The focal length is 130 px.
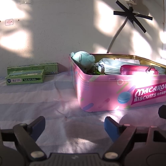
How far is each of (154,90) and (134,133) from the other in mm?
195

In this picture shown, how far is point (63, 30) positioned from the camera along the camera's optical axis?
44.1 centimetres

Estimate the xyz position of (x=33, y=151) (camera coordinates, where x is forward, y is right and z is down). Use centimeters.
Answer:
(6.0, -2.7, 3.8)

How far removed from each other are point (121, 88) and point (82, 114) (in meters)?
0.085

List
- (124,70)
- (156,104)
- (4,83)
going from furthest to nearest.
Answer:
(4,83), (124,70), (156,104)

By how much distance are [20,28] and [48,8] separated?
12.9 centimetres

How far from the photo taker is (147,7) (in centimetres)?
47.9

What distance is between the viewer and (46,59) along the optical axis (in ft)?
1.531

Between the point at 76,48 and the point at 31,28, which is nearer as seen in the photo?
the point at 31,28

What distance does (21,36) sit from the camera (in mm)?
406

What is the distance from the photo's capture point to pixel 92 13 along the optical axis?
440 millimetres

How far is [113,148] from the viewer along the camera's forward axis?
65 millimetres

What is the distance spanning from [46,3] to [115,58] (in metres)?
0.357

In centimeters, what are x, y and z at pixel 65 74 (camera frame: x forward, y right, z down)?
(44.2, -6.2, -2.9)

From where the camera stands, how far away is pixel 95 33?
476 mm

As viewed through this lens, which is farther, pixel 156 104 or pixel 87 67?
pixel 87 67

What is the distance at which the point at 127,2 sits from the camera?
1.457 ft

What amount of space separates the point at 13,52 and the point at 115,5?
1.495 ft

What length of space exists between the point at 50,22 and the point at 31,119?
36.2 cm

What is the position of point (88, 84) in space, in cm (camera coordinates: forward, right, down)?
(21.1, 1.0, 0.2)

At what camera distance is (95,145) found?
15.5 cm

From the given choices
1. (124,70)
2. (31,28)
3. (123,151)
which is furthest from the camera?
(31,28)

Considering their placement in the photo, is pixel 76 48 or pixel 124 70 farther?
pixel 76 48
